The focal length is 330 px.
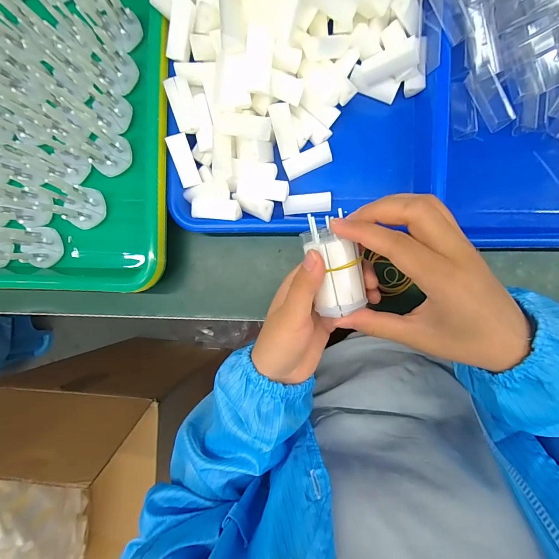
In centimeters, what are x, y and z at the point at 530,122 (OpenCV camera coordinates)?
(22.1, -13.9, 29.0)

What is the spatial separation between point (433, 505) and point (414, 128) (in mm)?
310

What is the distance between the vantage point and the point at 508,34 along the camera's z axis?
0.273m

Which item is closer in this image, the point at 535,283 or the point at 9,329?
the point at 535,283

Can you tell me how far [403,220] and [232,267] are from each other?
0.599ft

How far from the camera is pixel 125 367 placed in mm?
680

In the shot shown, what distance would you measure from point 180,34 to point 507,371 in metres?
0.370

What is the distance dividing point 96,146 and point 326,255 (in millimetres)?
243

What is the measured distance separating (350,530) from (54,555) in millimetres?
515

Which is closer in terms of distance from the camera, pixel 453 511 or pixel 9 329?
pixel 453 511

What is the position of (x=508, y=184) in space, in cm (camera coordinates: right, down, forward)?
(21.5, -8.9, 30.8)

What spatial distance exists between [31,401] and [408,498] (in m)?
0.555

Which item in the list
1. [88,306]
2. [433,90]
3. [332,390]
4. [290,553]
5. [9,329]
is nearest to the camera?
[290,553]

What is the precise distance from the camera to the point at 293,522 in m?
0.220

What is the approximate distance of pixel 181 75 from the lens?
0.293 m

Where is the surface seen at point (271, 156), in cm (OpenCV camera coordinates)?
(-0.8, -11.6, 30.9)

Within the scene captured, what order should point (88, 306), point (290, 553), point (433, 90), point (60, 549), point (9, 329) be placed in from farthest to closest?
point (9, 329)
point (60, 549)
point (88, 306)
point (433, 90)
point (290, 553)

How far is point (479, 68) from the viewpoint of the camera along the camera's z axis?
291mm

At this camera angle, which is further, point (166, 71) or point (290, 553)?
point (166, 71)

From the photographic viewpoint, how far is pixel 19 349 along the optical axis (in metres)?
0.997

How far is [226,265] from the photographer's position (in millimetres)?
333

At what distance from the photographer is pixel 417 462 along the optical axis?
0.865 feet

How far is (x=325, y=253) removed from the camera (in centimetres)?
22.5
